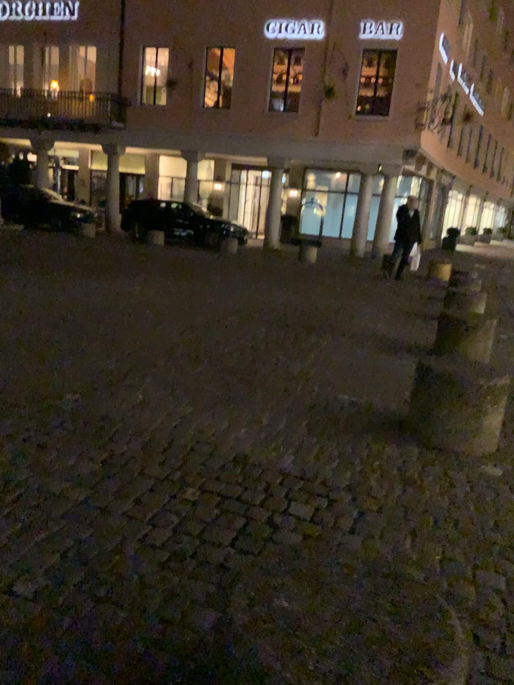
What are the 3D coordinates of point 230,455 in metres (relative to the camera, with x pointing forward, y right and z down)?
(2.69, -0.12, 0.56)

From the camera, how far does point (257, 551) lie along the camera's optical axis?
1.45 metres

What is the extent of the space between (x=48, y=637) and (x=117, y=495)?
2.43ft

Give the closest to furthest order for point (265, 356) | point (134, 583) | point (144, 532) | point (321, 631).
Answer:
1. point (321, 631)
2. point (134, 583)
3. point (144, 532)
4. point (265, 356)

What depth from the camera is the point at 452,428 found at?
304 cm

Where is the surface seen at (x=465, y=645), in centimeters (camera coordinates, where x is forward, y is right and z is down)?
(111, 41, 60)

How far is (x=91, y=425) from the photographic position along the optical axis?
2824 mm

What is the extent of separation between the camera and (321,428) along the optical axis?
3.12 meters

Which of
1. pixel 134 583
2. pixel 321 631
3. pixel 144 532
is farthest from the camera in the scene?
pixel 144 532

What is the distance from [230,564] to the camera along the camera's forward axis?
4.40 feet

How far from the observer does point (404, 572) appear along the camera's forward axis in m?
1.31

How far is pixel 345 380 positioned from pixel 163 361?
129 cm

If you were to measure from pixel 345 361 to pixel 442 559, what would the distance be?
8.47ft

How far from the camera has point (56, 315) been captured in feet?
15.7

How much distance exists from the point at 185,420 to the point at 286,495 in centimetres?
85

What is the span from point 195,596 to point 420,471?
145 cm

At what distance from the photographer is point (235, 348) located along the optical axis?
15.2 ft

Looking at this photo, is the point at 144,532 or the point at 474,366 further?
the point at 474,366

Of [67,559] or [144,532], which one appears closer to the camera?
[67,559]

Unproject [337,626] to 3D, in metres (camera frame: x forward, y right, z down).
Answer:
(1.11, 0.16, 0.56)

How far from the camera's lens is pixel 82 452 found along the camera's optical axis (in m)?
2.55

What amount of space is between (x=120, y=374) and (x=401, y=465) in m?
1.81

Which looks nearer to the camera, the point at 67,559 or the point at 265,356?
the point at 67,559
